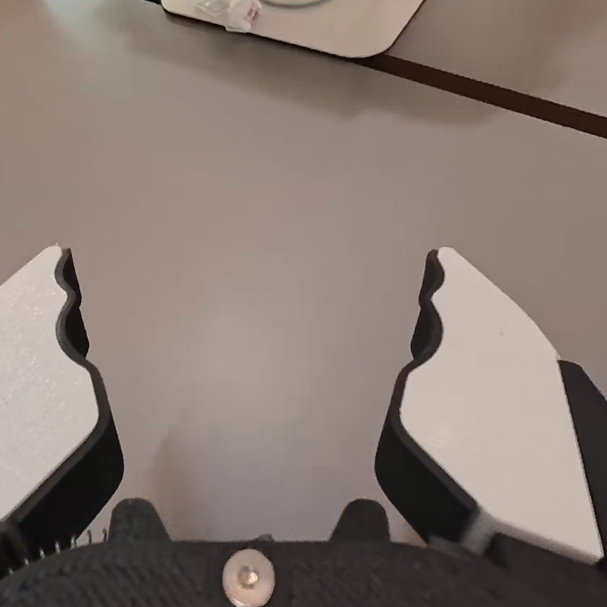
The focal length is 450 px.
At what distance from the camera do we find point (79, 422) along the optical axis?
0.070 metres

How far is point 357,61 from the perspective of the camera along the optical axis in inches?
13.62

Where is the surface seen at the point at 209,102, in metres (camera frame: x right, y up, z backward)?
(-0.074, 0.155, -0.326)

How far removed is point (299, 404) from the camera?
0.223 m

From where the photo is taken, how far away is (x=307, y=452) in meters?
0.214

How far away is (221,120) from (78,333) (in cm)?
26.1

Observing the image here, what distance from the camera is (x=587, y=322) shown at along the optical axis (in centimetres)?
24.6

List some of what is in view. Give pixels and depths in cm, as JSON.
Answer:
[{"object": "instruction stand", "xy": [281, 5], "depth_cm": 37.7}]

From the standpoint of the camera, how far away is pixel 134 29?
0.372 m

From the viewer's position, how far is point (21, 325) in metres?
0.086

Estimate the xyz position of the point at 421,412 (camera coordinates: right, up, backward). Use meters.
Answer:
(0.019, -0.017, -0.079)

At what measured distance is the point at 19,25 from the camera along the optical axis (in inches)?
14.91
